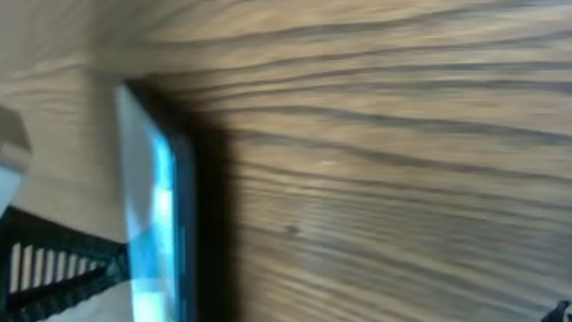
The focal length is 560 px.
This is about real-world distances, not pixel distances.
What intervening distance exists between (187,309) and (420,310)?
0.345 ft

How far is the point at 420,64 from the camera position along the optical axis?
0.402 feet

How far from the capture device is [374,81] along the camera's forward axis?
0.13 metres

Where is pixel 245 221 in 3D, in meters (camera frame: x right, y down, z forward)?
(-0.014, 0.021, 0.198)

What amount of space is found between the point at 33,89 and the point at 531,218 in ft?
1.05

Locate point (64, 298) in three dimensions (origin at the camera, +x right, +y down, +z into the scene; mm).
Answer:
(-102, 63, 253)

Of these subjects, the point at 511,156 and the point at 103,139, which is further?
the point at 103,139

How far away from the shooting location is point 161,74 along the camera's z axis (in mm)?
212

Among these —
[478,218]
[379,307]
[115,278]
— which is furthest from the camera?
[115,278]

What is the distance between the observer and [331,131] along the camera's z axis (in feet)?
0.49

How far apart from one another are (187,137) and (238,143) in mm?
29

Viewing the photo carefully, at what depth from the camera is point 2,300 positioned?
235 millimetres

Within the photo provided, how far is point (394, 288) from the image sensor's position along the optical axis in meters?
0.15

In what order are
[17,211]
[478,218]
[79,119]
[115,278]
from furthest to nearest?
[79,119] → [115,278] → [17,211] → [478,218]

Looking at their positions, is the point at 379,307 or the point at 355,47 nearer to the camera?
the point at 355,47

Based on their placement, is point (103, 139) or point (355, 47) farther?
point (103, 139)

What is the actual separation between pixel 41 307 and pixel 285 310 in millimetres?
123

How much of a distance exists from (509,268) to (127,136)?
0.17 meters

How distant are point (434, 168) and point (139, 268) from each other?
16.3 cm

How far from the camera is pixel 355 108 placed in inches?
5.56

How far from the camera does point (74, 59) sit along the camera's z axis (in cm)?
27.6

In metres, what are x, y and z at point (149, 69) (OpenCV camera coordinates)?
(-0.054, -0.036, 0.218)

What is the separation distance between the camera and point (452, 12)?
0.370 ft
